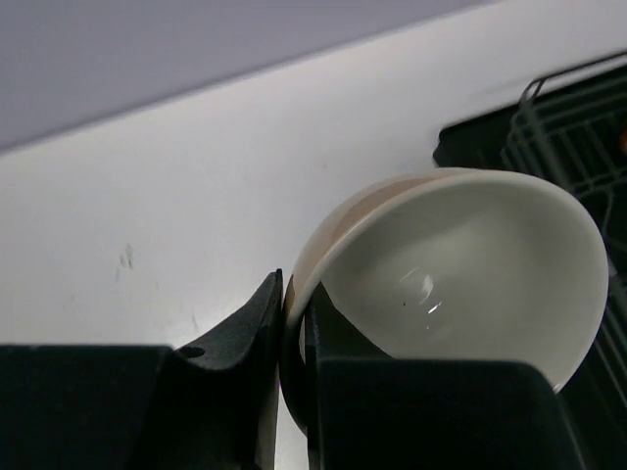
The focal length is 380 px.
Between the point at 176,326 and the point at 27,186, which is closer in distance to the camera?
the point at 176,326

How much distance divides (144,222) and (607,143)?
0.507m

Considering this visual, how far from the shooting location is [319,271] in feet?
0.341

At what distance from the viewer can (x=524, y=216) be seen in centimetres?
13.7

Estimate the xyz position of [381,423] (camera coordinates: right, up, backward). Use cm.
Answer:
(0.5, -1.5, -3.0)

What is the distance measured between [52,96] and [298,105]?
10.48 inches

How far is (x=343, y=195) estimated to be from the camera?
1.433 ft

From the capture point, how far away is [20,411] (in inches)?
1.20

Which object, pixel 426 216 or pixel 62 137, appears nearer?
pixel 426 216

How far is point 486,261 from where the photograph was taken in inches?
6.54

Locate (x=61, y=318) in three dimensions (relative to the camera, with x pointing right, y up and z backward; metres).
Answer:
(-0.269, -0.087, -0.407)

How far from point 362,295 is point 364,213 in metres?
0.080

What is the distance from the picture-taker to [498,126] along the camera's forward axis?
16.26 inches

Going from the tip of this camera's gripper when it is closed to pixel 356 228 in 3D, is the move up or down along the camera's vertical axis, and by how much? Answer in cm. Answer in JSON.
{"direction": "up", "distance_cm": 2.0}

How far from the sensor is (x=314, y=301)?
0.365 ft

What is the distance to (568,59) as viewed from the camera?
47.4 centimetres

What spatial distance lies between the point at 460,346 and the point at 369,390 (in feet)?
0.522

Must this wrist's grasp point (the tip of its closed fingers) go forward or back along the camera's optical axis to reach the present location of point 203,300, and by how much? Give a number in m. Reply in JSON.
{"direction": "forward", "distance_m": 0.262}

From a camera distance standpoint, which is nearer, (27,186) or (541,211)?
(541,211)

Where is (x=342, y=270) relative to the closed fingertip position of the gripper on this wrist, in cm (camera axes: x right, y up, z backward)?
(1.9, 0.3, -1.7)

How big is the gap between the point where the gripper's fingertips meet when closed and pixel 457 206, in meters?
0.070

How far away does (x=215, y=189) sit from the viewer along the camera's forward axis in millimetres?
439

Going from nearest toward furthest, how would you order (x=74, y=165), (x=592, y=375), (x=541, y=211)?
(x=541, y=211)
(x=592, y=375)
(x=74, y=165)

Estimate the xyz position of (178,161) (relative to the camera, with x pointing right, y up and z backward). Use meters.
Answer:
(-0.155, 0.089, -0.446)

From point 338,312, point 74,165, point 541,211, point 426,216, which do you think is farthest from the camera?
point 74,165

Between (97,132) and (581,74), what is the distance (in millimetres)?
565

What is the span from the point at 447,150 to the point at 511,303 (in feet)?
0.923
